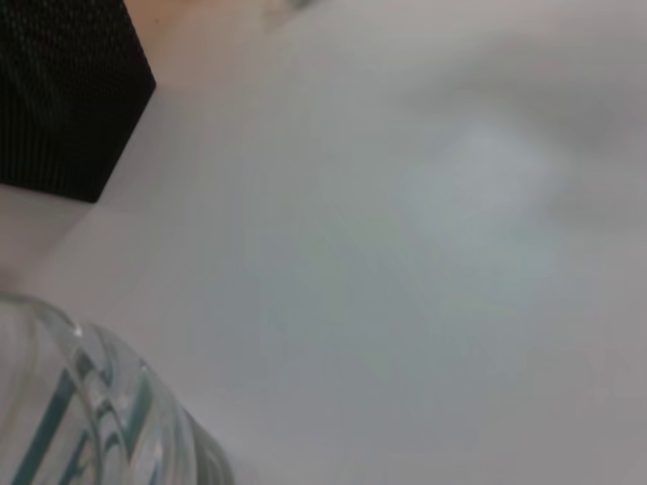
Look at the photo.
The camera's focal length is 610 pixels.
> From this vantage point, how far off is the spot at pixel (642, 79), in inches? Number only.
11.2
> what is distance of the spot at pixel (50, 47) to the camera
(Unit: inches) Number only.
8.4
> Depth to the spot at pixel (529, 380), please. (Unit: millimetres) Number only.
218
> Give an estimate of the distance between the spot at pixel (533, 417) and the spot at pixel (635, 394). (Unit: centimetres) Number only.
3.7
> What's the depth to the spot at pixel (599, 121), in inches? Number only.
10.7
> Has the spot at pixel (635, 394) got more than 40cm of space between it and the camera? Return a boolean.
False
